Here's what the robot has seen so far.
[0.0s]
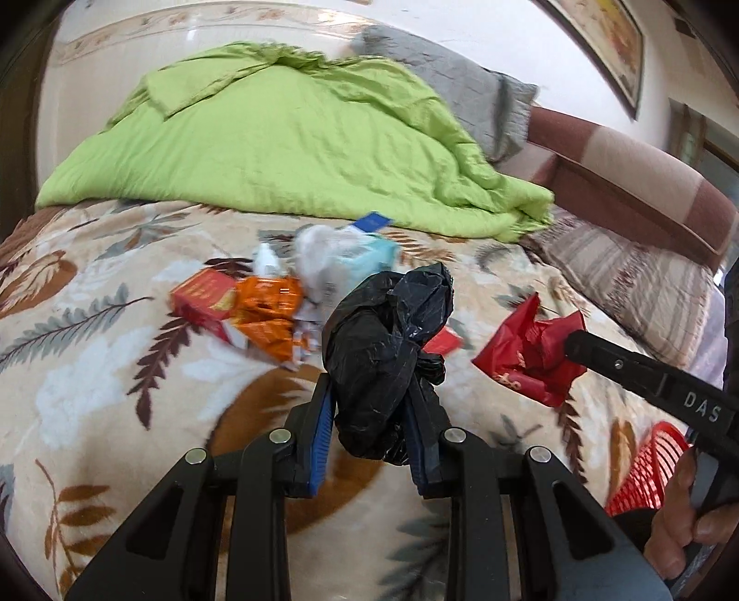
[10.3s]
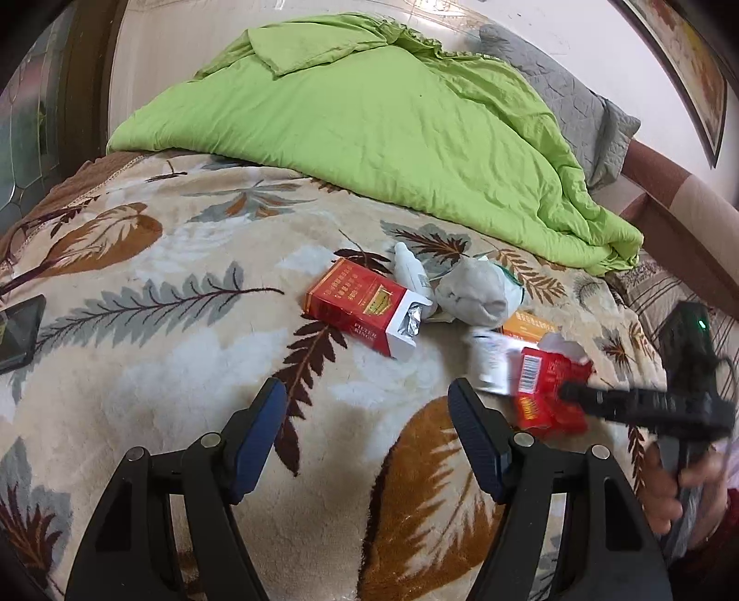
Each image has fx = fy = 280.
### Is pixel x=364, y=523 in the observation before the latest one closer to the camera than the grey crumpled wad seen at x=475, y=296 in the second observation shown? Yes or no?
Yes.

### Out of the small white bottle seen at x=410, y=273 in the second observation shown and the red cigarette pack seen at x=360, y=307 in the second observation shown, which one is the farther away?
The small white bottle.

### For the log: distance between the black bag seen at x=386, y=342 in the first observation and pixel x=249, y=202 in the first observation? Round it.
~0.44 m.

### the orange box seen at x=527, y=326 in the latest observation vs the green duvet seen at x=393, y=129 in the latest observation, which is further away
The green duvet.

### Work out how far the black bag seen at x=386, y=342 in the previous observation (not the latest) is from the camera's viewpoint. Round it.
~0.10 m.

